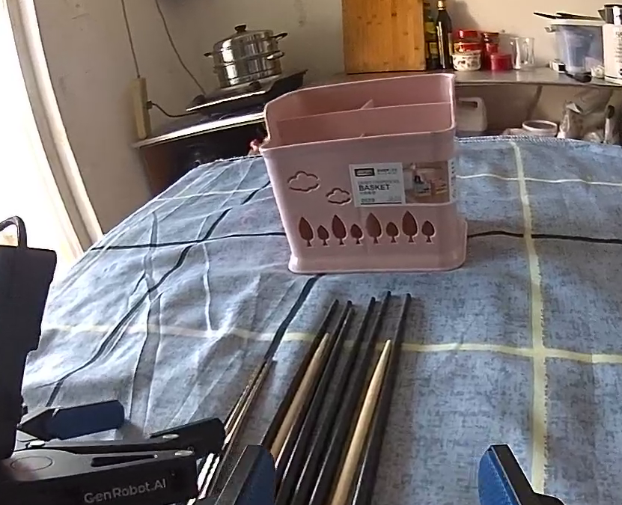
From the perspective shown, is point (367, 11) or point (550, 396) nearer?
point (550, 396)

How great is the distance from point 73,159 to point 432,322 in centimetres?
150.6

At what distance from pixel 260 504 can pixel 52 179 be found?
1651mm

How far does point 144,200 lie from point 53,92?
586 mm

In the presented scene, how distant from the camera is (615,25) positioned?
0.959 meters

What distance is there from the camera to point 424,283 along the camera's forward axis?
0.332 metres

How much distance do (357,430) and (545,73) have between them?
4.787 feet

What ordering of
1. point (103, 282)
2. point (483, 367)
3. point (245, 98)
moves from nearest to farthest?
point (483, 367)
point (103, 282)
point (245, 98)

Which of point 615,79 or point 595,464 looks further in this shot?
point 615,79

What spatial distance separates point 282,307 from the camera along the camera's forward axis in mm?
344

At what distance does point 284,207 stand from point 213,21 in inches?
71.12

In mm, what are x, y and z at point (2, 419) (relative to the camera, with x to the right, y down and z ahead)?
(-112, 51, 129)

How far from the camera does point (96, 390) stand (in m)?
0.306

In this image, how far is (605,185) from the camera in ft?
1.430

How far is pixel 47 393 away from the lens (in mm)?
317

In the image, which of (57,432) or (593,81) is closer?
(57,432)

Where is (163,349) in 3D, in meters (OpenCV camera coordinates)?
(-0.113, 0.070, 0.333)

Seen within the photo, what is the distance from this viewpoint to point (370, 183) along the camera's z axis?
33.8 cm

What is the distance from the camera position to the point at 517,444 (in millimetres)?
188

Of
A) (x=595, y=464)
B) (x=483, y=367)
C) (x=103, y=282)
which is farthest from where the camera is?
(x=103, y=282)

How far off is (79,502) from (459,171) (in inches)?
20.21

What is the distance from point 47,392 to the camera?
1.045 feet

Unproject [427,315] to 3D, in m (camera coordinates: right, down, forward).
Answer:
(0.077, 0.041, 0.298)
